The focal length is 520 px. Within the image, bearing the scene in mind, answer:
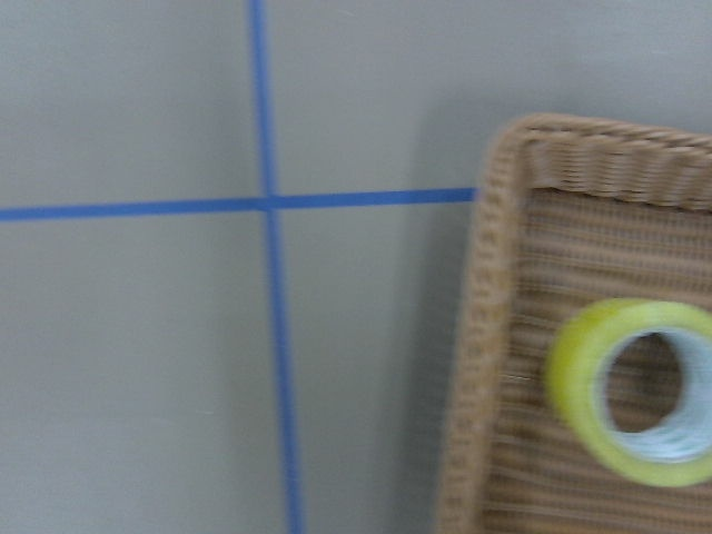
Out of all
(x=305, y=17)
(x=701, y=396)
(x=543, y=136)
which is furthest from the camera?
(x=305, y=17)

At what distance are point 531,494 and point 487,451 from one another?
0.163 feet

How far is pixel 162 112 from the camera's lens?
0.394m

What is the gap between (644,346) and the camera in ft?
1.192

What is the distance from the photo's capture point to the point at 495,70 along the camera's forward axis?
37.4cm

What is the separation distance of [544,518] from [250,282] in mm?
275

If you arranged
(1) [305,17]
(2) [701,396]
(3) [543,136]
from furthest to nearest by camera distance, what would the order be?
(1) [305,17] → (2) [701,396] → (3) [543,136]

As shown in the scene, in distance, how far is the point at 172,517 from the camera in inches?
15.85

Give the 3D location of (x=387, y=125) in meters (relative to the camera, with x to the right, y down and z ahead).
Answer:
(0.023, -0.106, 0.380)

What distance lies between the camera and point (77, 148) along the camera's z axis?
0.399 meters

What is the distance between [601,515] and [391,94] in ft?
1.113

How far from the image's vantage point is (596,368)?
32.7 cm

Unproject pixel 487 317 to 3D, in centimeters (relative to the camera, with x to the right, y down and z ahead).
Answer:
(8.0, 2.9, 31.2)

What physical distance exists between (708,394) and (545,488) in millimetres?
126

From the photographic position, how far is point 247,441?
396 mm

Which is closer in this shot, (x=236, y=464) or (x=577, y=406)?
(x=577, y=406)

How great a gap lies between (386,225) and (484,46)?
14.8cm

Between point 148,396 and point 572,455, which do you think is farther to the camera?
point 148,396

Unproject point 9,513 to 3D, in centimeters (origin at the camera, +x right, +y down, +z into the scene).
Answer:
(-27.9, 19.7, 41.3)

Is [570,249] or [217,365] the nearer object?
[570,249]

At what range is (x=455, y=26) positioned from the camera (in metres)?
0.375

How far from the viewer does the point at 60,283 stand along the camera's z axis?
404 millimetres

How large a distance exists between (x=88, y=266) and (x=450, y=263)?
278 mm
